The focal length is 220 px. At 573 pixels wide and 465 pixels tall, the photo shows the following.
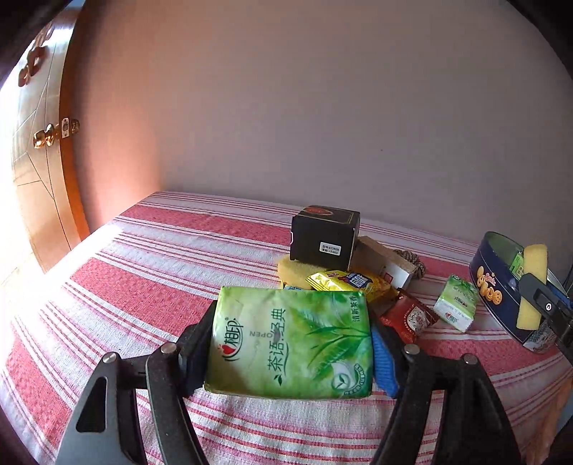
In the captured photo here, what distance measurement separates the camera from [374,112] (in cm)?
33.6

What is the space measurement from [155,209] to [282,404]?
40.5 centimetres

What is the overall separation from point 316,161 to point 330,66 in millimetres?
194

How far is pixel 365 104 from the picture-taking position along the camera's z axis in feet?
1.087

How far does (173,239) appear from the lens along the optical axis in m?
0.304

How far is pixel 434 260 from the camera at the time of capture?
330 mm

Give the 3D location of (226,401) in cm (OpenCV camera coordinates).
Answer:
(-4.6, 11.8, 13.1)

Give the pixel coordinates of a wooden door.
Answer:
(39, 171)

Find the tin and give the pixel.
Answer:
(496, 286)

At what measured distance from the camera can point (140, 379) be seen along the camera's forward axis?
0.062 metres

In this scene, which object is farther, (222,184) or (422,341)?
(222,184)

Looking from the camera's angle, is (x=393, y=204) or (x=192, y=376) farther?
(x=393, y=204)

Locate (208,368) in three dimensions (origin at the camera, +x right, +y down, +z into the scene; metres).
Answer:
(-0.035, 0.055, 0.082)

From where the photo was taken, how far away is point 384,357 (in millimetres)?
79

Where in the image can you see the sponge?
[535, 262]

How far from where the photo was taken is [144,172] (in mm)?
458

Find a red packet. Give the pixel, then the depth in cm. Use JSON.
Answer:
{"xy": [408, 318], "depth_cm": 18.4}

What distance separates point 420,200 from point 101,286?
0.569 meters

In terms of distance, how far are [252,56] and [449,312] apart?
1.702 feet

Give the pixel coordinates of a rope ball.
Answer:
[411, 260]

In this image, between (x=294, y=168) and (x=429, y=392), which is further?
(x=294, y=168)

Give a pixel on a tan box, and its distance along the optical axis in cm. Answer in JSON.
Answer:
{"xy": [383, 260], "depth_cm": 24.3}

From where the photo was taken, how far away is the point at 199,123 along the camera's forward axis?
0.389 metres
